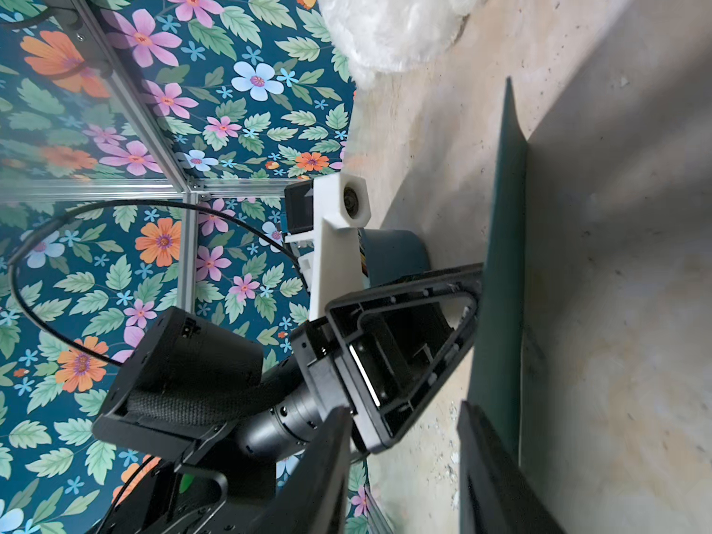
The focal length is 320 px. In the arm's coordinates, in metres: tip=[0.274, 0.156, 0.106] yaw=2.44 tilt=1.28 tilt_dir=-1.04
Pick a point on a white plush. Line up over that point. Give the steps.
White plush: at (396, 12)
Where the gripper would land: (638, 372)
Error right in the picture ≈ -0.123 m
Error up in the picture ≈ 0.169 m
Picture right, in the arm's axes = (cos(yaw), sin(yaw)) = (cos(2.44), sin(2.44)) = (-0.764, 0.645)
Picture up, in the arm's axes = (-sin(yaw), cos(yaw)) = (-0.645, -0.764)
Move = error right × picture right + error up × picture up = -0.123 × (-0.764, 0.645) + 0.169 × (-0.645, -0.764) = (-0.015, -0.208) m
Target = tip + move = (0.274, 0.156) + (-0.015, -0.208) = (0.259, -0.052) m
Distance to move = √((-0.015)² + (-0.208)²) = 0.209 m
Lined up before moving (within 0.02 m)? 0.209 ≥ 0.02, so no
